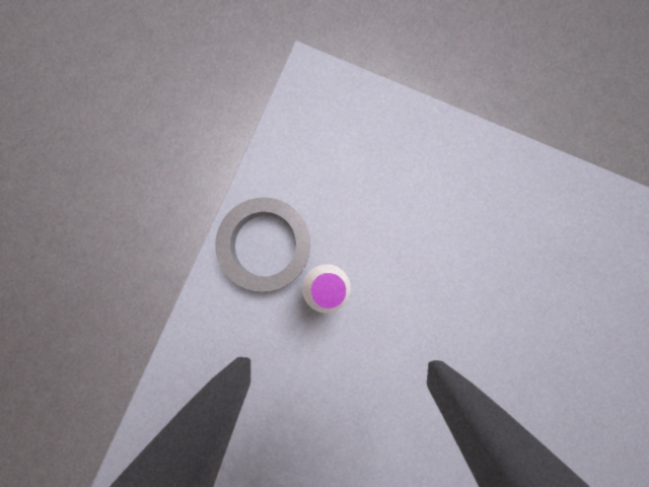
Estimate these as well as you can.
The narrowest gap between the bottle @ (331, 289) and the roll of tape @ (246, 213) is 0.7 centimeters.
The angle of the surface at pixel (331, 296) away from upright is 90°.
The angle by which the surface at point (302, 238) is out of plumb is 90°.
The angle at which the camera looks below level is 84°.
